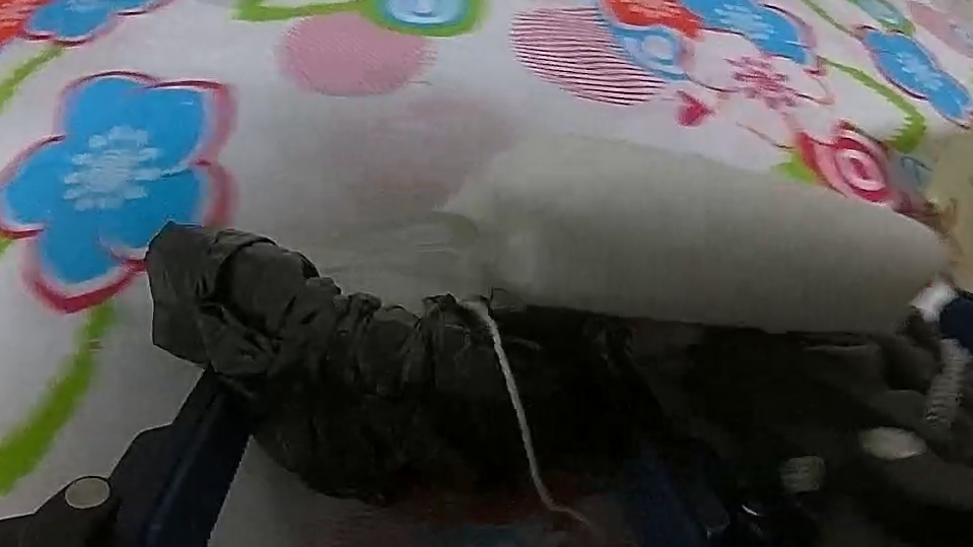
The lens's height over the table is 12.9 centimeters.
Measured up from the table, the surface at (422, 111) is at 0.0 centimeters.
